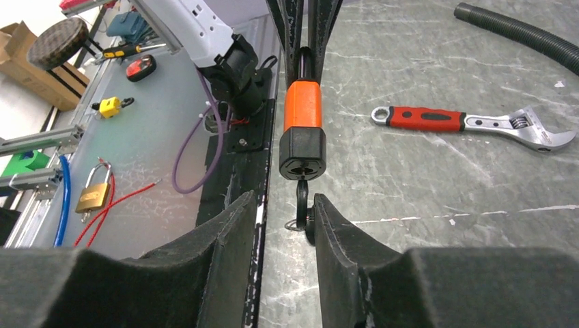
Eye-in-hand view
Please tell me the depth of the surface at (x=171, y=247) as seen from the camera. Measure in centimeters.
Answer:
8.0cm.
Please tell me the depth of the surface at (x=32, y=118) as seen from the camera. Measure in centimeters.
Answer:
228.4cm.
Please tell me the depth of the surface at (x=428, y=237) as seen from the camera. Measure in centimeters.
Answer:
37.2cm.
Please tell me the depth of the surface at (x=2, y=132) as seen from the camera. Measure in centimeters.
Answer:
208.6cm.
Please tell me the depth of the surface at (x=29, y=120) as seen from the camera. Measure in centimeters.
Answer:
226.2cm.
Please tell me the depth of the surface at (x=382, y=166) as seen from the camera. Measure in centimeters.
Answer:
43.9cm.
